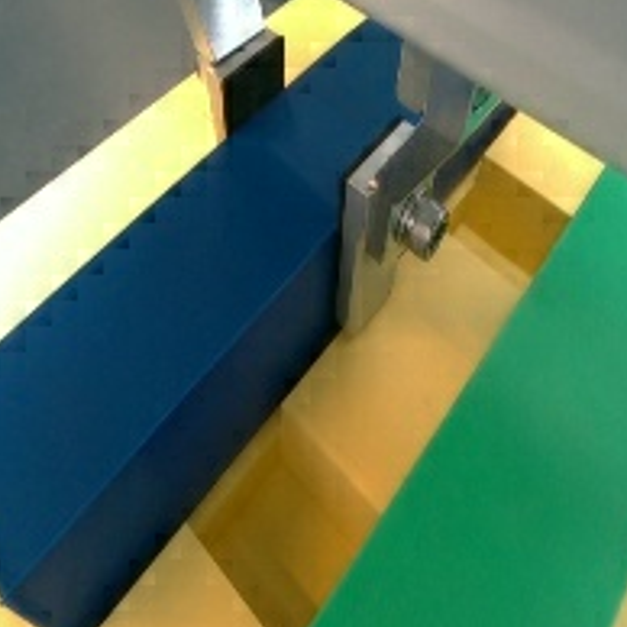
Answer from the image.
Question: For my depth test, please say which of point (105, 27) and point (425, 121) is the farther object.
Answer: point (105, 27)

Question: What's the depth to point (570, 195)? (in mm)
Answer: roughly 174 mm

Question: distance camera point (554, 434)
(in mm)
Answer: roughly 100 mm

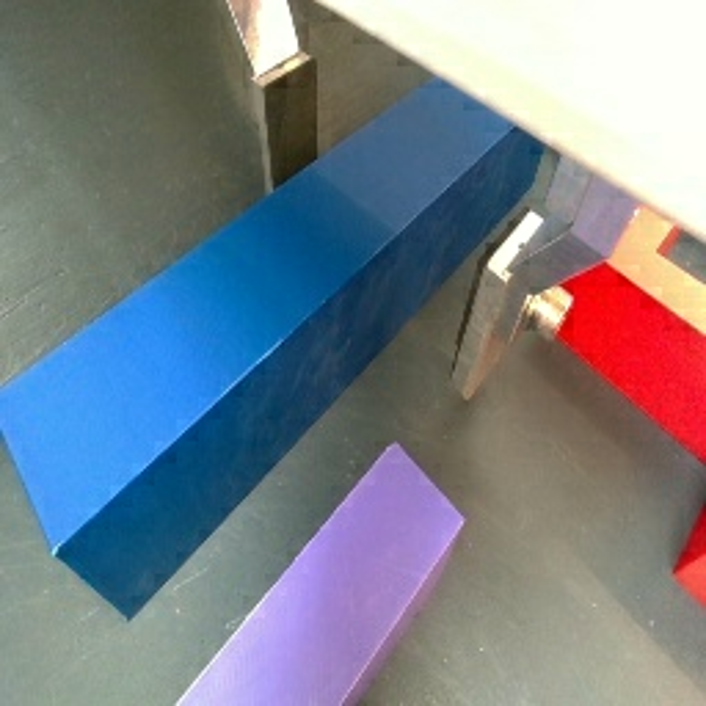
Question: For my depth test, please say which of point (472, 106) and point (249, 489) is the farther object.
Answer: point (472, 106)

Question: What's the depth to point (290, 188)? (in mm)
Answer: roughly 133 mm

Question: distance camera point (335, 558)
(in mm)
Answer: roughly 86 mm

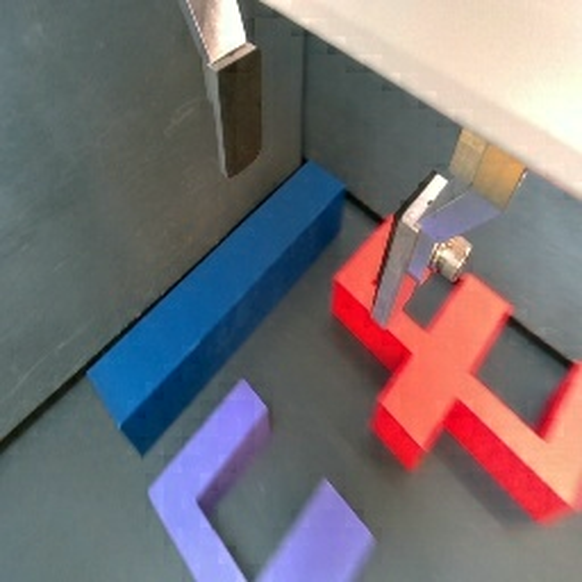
Question: For my depth test, please say which of point (244, 119) and point (446, 492) is the farther object.
Answer: point (446, 492)

Question: What's the depth to point (553, 351)? (in mm)
Answer: roughly 245 mm

Question: distance camera point (153, 121)
(in mm)
Answer: roughly 264 mm

